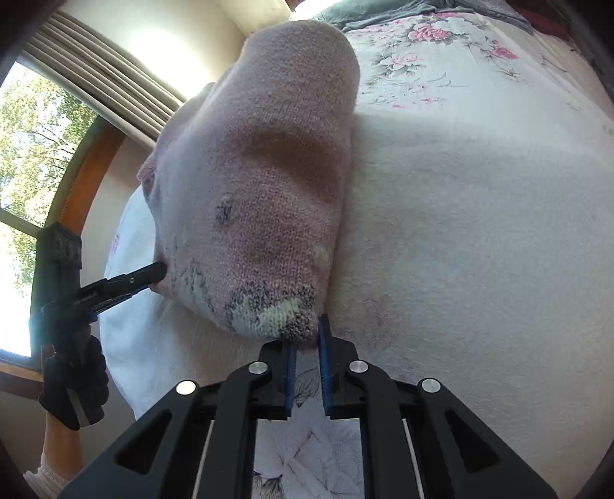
camera range to point (474, 280) (cm):
9.2
closest between point (491, 313) and point (335, 319):
point (491, 313)
point (172, 90) rearward offset from point (448, 164) (cm):
68.0
